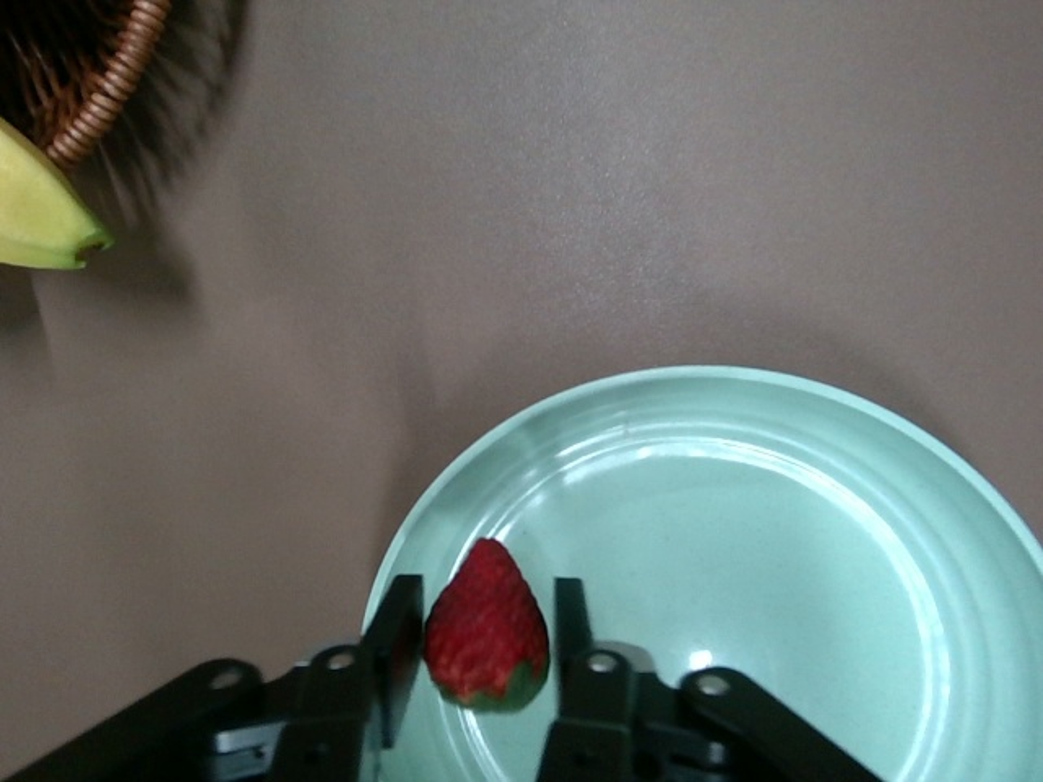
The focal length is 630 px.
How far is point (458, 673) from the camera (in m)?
0.13
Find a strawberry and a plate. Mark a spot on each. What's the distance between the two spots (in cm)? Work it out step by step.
Strawberry: pixel (484, 624), depth ≈ 13.6 cm
Plate: pixel (783, 538), depth ≈ 18.8 cm
Gap in the image plane ≈ 8.6 cm
Depth gap = 18.8 - 13.6 = 5.2 cm
Distance = sqrt(gap in the image plane^2 + depth gap^2) = sqrt(8.6^2 + 5.2^2) = 10.0 cm
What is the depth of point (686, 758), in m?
0.10
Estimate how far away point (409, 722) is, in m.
0.20
